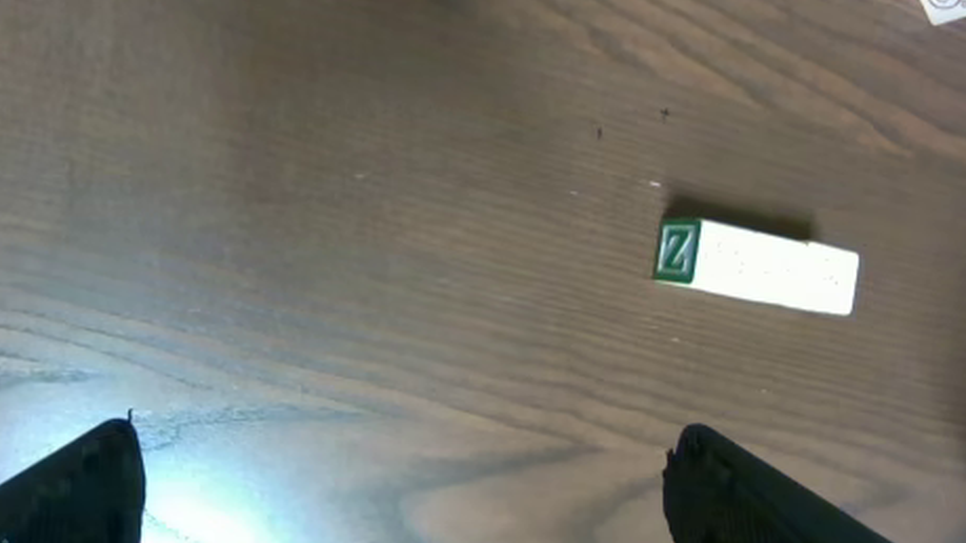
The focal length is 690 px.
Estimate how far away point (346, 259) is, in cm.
28.9
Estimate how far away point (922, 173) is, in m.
0.375
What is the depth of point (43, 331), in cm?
25.8
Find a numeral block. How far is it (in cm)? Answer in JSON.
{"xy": [735, 262], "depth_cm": 30.4}
